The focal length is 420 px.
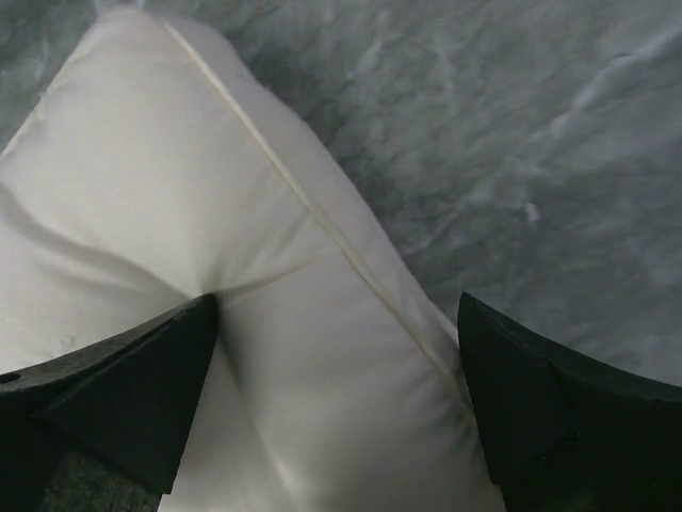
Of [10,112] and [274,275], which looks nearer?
[274,275]

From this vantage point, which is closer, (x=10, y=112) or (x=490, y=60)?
(x=490, y=60)

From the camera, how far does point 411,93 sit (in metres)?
0.15

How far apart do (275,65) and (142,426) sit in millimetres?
135

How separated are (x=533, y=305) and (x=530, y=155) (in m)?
0.06

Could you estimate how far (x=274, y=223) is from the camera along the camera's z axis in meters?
0.14

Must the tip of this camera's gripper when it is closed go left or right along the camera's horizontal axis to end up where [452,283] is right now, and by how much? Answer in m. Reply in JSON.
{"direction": "right", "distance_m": 0.047}

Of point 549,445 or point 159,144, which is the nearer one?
point 549,445

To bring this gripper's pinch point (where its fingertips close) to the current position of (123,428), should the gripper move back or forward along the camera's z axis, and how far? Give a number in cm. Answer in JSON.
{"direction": "back", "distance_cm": 6.1}

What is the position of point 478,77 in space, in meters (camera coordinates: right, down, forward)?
(0.046, -0.063, 0.149)

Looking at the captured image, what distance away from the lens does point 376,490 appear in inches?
5.22

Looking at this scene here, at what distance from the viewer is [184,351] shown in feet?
0.39

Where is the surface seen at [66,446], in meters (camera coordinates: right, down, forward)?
(-0.049, 0.033, 0.071)

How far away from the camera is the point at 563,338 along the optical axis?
16.4 cm

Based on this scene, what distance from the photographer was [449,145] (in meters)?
0.16

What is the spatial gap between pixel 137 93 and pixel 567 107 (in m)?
0.15

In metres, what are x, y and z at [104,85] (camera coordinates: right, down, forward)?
(-0.089, -0.061, 0.151)

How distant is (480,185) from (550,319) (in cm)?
6.0

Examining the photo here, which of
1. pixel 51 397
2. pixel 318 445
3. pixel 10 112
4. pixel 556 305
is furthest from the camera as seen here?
pixel 10 112

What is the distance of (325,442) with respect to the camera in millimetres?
136

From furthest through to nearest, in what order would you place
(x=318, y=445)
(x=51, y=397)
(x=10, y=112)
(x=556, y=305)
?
(x=10, y=112), (x=556, y=305), (x=318, y=445), (x=51, y=397)

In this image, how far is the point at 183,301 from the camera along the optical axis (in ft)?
0.49

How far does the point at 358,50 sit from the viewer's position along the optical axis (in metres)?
0.16

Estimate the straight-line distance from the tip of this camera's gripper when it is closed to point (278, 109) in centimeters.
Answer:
7.4

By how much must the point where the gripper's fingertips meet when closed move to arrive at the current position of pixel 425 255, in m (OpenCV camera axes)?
(0.036, -0.018, 0.020)

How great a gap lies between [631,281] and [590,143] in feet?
0.17
